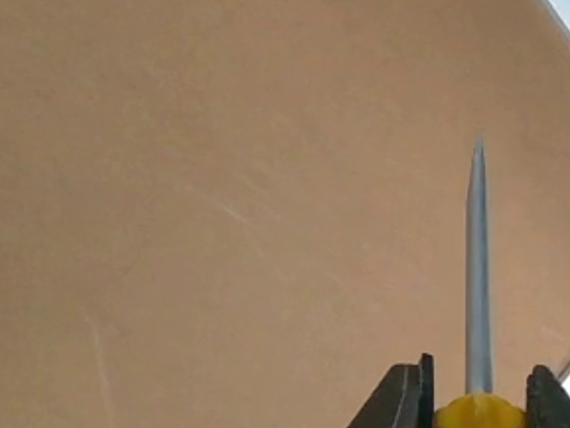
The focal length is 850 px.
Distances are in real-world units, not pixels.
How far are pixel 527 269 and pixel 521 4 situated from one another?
0.127 metres

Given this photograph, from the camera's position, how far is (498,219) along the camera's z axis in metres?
0.392

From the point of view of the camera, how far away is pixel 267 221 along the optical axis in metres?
0.357

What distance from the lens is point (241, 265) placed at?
0.354 meters

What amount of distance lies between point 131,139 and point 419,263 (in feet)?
0.424

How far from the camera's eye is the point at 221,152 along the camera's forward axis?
0.353 m

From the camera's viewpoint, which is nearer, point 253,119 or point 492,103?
point 253,119

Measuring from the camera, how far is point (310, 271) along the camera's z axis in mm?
362

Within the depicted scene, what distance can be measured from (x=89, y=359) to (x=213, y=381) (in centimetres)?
4.7

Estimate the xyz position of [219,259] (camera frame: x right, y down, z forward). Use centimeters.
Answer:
(-2.4, 1.8, 35.3)

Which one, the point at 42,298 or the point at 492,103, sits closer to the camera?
the point at 42,298

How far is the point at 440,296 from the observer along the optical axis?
15.00 inches

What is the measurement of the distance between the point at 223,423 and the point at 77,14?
16.5 centimetres

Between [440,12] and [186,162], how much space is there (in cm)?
13.2

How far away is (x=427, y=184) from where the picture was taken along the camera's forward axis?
379 mm

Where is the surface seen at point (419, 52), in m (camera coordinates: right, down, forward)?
(0.060, -0.072, 0.378)

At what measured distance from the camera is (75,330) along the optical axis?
34.2 centimetres

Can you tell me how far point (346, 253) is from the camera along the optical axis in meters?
0.366

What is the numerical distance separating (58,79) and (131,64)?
0.026m

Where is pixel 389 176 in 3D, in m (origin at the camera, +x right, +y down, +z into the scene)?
(0.046, -0.016, 0.372)

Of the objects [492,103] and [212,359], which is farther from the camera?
[492,103]
